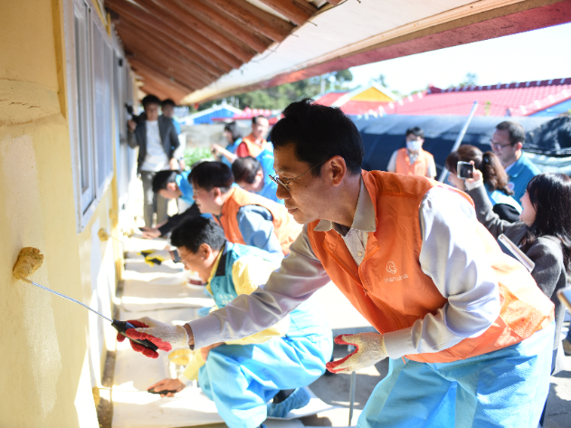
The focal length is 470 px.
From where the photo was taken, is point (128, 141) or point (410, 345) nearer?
point (410, 345)

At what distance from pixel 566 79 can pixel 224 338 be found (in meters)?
8.83

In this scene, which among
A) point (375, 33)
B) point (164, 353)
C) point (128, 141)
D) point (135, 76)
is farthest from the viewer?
point (135, 76)

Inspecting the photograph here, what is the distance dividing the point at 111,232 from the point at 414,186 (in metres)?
3.52

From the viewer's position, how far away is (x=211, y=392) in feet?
8.18

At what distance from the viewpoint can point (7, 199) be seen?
3.74 ft

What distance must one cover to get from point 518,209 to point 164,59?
5.23 metres

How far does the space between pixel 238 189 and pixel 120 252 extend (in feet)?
7.28

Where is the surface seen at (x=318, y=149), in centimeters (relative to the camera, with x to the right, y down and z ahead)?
(10, -20, 145)

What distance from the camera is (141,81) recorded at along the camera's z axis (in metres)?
12.5

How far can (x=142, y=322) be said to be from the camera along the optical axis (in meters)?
1.66

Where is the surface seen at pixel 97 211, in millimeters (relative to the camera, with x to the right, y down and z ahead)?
(-1282, -18, 3207)

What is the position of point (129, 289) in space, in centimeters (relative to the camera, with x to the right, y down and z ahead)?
(-151, 73, 458)

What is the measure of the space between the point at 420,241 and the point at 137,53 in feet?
22.8

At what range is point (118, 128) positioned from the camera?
5699 mm

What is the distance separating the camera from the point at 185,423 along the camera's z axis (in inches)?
100

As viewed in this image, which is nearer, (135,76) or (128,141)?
(128,141)

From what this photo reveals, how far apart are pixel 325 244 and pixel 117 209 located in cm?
362

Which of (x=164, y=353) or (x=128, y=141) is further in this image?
(x=128, y=141)

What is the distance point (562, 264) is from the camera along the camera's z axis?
229 cm

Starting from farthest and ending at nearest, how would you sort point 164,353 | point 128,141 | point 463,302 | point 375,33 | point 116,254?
point 128,141, point 116,254, point 164,353, point 375,33, point 463,302

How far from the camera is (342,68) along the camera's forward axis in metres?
3.26

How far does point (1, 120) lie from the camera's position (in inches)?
44.3
